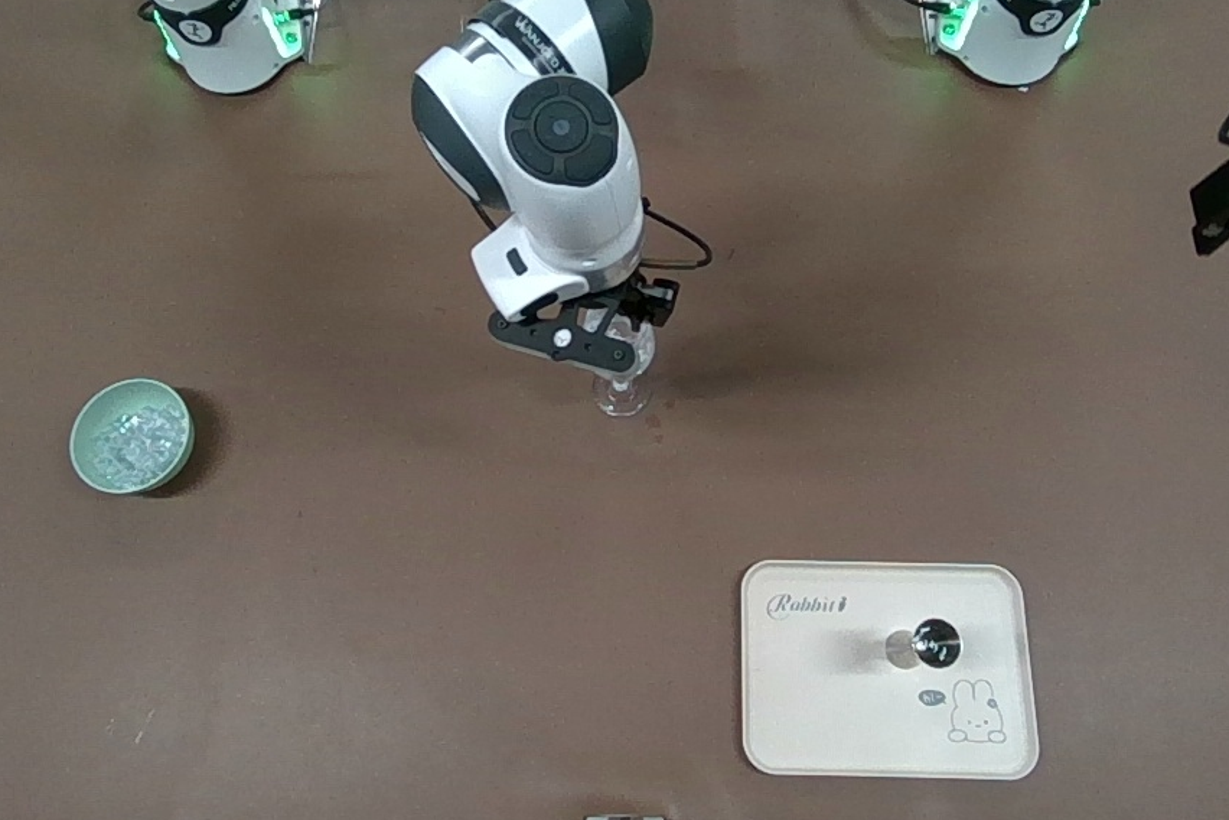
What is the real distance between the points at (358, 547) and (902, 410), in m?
0.649
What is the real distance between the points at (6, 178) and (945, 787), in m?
1.367
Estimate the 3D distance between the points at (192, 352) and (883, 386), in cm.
83.9
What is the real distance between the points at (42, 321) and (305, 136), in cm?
40.2
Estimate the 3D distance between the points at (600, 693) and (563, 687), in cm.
4.1
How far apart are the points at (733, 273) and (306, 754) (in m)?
0.731
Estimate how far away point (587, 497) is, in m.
1.094
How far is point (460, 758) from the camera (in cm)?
99.6
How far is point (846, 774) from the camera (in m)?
0.977
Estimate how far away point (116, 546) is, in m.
1.085
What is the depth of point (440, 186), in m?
1.241
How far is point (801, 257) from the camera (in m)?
1.192
